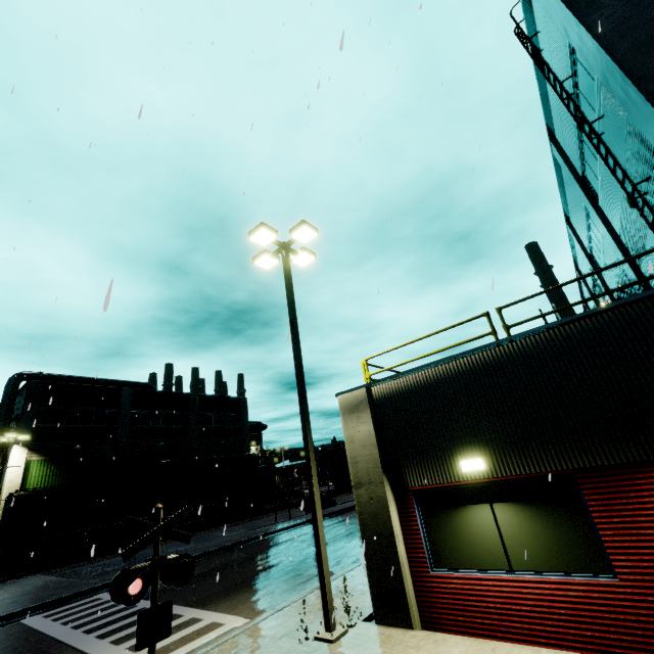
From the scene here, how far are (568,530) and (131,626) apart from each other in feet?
40.0

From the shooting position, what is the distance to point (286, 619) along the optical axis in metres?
7.85

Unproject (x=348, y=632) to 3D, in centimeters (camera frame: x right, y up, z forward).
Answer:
(45, -631, 676)

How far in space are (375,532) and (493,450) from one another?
10.6 feet

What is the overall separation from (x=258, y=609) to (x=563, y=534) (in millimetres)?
8625

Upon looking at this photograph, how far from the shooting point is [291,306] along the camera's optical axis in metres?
9.67

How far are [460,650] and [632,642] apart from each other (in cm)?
247

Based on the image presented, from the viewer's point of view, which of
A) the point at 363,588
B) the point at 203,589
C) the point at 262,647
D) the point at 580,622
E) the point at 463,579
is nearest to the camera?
the point at 580,622

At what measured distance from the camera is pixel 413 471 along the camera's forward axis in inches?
288

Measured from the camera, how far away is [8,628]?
11562mm

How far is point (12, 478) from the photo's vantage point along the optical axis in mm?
27266

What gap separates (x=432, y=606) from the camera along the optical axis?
648 centimetres

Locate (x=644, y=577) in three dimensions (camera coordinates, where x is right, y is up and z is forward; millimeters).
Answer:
(4681, -3701, 4824)

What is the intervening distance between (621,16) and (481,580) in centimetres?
1131

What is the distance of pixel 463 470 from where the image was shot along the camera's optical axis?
21.6ft

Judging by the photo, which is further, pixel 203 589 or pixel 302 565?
pixel 302 565

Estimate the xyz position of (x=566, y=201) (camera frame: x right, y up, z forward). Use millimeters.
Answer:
(13580, 7094, 18531)

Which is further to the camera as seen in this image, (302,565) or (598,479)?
(302,565)

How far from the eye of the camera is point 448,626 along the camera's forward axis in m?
6.24

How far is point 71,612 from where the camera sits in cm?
1228

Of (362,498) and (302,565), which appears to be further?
(302,565)

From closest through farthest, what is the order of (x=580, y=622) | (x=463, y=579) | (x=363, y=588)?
(x=580, y=622)
(x=463, y=579)
(x=363, y=588)

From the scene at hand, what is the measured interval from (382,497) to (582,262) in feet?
80.2
